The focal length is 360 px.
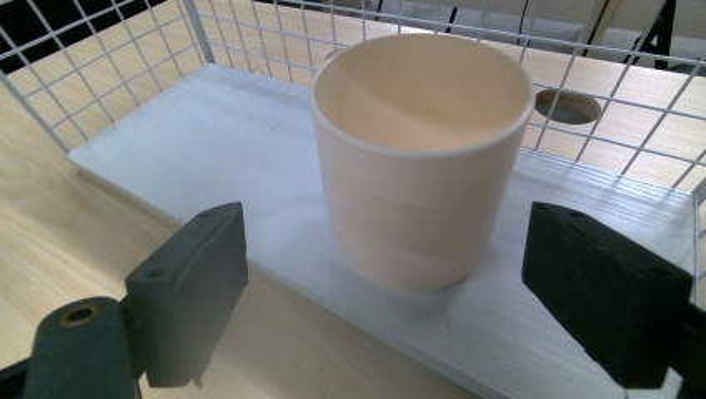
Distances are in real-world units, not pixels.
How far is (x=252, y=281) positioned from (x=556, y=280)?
0.163 metres

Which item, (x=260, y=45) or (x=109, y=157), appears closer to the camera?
(x=109, y=157)

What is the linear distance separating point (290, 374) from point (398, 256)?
7.9 cm

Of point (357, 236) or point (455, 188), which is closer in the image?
point (455, 188)

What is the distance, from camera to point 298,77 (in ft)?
1.104

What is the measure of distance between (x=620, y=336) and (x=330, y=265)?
0.451ft

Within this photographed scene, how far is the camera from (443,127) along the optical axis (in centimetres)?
17.3

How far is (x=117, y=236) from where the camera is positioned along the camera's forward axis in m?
0.237

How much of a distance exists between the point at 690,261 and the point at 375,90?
17.5 centimetres

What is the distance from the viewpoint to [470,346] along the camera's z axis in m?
0.158

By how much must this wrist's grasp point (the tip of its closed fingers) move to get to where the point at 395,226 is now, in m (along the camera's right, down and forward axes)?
(0.007, 0.004, 0.025)

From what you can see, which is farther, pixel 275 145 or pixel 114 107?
pixel 114 107

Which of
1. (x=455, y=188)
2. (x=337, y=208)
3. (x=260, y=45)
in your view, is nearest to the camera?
(x=455, y=188)

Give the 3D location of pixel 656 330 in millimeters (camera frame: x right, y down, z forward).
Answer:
(55, 24, 65)

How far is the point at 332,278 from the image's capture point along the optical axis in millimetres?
186

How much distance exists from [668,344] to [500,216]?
5.50 inches

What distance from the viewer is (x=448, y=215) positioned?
130 mm

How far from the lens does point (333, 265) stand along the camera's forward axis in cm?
19.1

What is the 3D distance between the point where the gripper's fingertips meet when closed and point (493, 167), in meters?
0.042

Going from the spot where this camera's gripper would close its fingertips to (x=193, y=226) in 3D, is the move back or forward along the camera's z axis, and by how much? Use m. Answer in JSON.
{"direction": "back", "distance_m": 0.029}

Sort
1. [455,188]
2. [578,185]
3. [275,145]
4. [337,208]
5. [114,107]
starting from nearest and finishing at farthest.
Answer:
[455,188], [337,208], [578,185], [275,145], [114,107]

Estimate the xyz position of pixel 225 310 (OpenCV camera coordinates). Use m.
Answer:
(-0.030, 0.026, 0.086)

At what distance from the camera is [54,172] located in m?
0.288

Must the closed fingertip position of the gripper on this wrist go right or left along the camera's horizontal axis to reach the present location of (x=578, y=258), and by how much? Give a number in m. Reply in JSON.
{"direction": "right", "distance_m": 0.041}

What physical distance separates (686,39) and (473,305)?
1.731 m

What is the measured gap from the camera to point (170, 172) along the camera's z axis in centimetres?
25.2

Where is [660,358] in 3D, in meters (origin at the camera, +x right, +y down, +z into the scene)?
(0.057, 0.030, 0.067)
